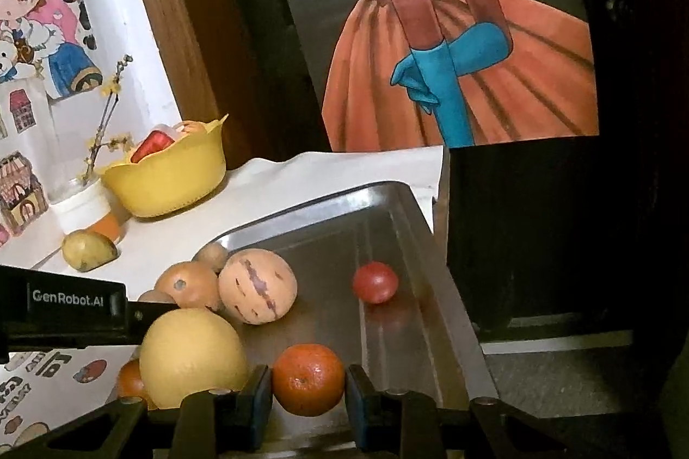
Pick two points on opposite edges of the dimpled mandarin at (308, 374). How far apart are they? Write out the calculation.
Physical span ≈ 2.4 cm
Edge pixels: (308, 343), (308, 417)
Apparent span = 417 - 343 = 74 px
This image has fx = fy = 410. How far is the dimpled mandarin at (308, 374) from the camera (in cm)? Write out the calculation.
Depth = focal length × physical span / apparent span = 410 × 2.4 / 74 = 13.3 cm
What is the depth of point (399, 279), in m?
0.241
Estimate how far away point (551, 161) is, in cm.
72.2
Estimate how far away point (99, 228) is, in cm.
49.1
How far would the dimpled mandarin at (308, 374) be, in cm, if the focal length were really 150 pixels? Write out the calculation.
Depth = focal length × physical span / apparent span = 150 × 2.4 / 74 = 4.9 cm
